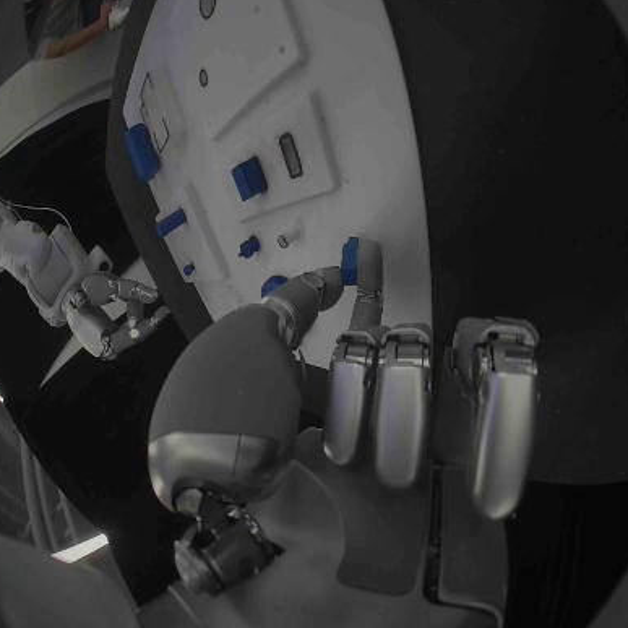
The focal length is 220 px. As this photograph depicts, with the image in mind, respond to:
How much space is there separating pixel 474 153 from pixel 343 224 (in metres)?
0.089

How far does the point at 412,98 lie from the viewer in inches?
3.23

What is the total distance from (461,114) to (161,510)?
1471 millimetres

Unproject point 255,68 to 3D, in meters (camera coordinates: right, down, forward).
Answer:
(-0.037, -0.122, 0.100)

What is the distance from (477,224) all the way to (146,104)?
1.042ft

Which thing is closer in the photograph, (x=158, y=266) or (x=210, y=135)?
(x=210, y=135)

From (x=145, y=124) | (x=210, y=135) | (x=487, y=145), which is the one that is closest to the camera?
(x=487, y=145)

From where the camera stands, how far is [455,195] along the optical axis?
0.318 feet

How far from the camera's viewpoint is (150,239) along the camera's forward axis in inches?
16.59

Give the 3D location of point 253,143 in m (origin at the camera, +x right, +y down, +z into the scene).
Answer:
(-0.043, -0.096, 0.133)

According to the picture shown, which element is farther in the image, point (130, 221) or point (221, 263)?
point (130, 221)

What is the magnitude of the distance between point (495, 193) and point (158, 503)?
145.6 centimetres

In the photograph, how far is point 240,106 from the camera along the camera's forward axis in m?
0.120

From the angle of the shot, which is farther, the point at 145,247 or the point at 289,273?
the point at 145,247

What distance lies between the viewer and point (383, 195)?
11.6 centimetres

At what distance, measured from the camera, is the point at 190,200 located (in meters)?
0.213

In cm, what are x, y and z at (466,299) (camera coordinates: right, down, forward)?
(10.0, -0.7, 12.3)

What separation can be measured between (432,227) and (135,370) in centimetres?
139.1

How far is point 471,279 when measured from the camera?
11.5cm

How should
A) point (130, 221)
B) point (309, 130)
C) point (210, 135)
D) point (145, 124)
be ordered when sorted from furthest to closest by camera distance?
point (130, 221) → point (145, 124) → point (210, 135) → point (309, 130)

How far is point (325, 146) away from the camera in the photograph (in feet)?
0.368

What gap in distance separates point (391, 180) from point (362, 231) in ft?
0.113

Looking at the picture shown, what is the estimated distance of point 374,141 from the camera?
0.335 ft
